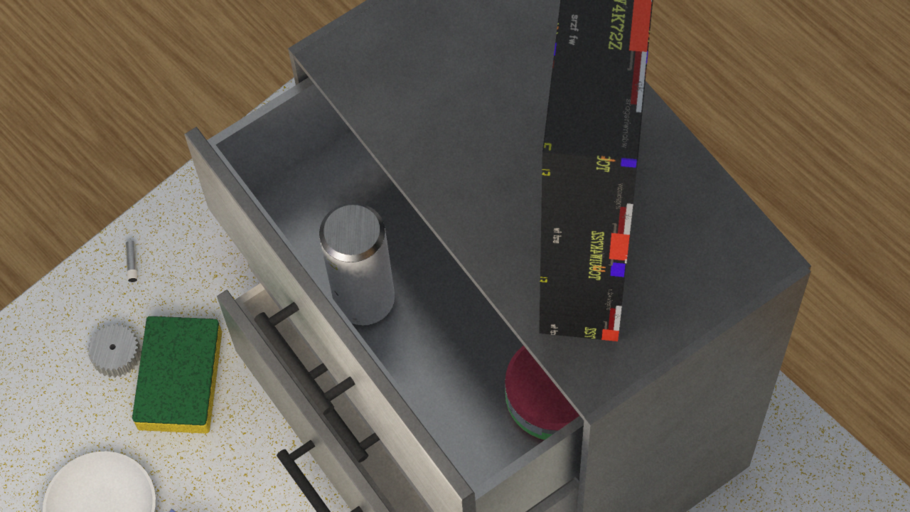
- What's the length of the vector from point column 361, row 488 to the battery at column 131, row 261?
- 0.42 metres
- Estimate the camera's range to the battery at column 131, row 261.
- 2.01 metres
- Is point column 653, row 40 in front of the box at column 591, row 164, as seen from the camera?
- No
- Give the depth of the sponge at column 177, row 375 relative to the camera.
- 1.93 metres
